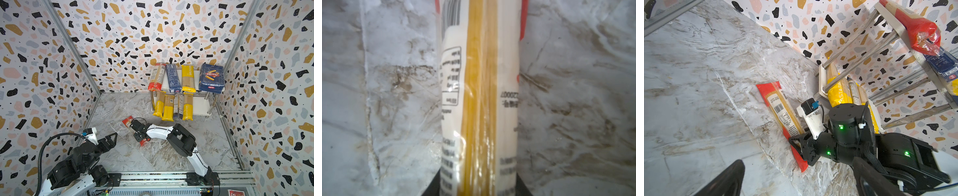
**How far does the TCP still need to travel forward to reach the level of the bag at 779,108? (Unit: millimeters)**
252 mm

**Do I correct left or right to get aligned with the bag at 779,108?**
left

